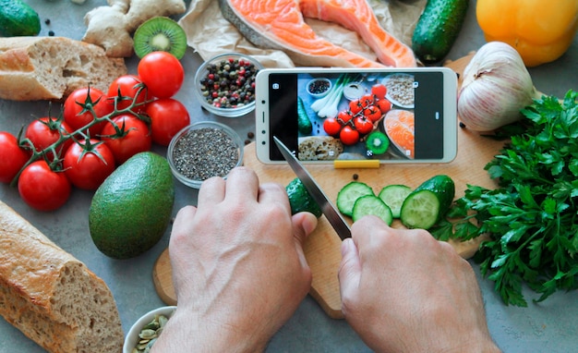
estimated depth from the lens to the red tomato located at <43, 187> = 727 mm
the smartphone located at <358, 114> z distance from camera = 736 mm
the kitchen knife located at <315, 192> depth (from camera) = 673 mm
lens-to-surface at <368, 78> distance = 737 mm
